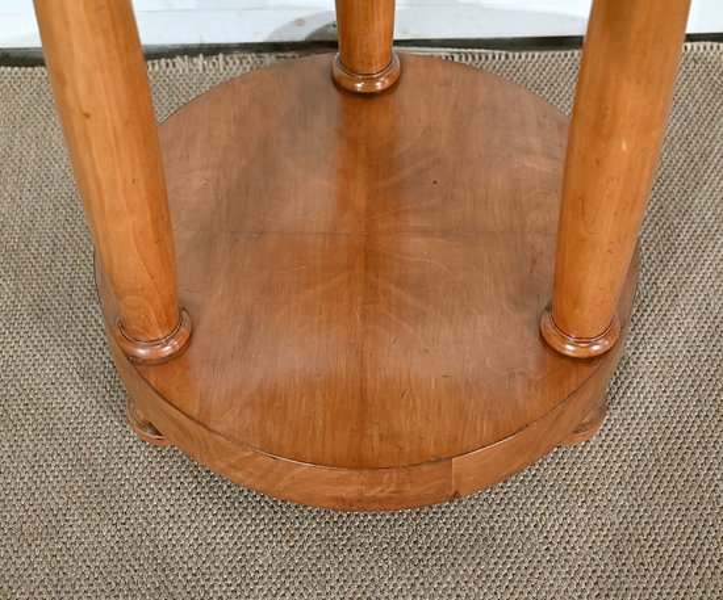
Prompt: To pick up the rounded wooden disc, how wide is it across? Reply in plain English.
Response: Around 0.46 metres, I'd say.

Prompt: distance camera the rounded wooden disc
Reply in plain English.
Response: Approximately 1.55 metres.

